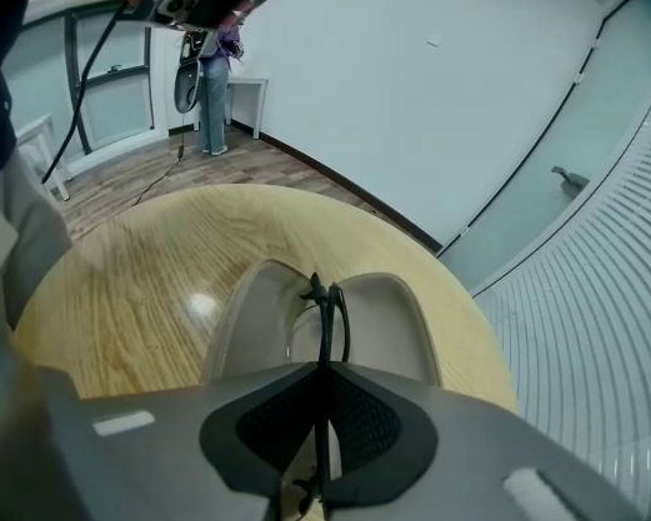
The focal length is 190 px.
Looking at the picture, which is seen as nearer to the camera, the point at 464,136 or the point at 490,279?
the point at 490,279

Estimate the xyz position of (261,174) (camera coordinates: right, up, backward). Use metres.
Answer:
(-0.548, 0.750, -1.515)

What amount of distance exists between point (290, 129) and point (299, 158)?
33.5cm

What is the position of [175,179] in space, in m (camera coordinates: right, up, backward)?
(-1.175, 0.652, -1.194)

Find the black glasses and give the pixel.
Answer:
(326, 309)

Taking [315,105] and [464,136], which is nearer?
[464,136]

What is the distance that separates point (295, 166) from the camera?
1.74 m

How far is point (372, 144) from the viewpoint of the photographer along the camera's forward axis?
4.543 ft

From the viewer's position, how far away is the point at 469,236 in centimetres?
109.4

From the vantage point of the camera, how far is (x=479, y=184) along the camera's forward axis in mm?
1042

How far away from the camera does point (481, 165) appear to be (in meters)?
0.97

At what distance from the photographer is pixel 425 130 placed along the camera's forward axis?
110.1cm

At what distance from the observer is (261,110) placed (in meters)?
1.79

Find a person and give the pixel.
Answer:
(216, 80)

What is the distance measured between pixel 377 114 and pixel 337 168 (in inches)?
23.51

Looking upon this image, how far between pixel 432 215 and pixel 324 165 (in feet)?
3.62

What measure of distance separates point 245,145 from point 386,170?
4.892ft

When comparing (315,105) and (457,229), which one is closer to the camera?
(457,229)

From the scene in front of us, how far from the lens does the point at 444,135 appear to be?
3.415 feet
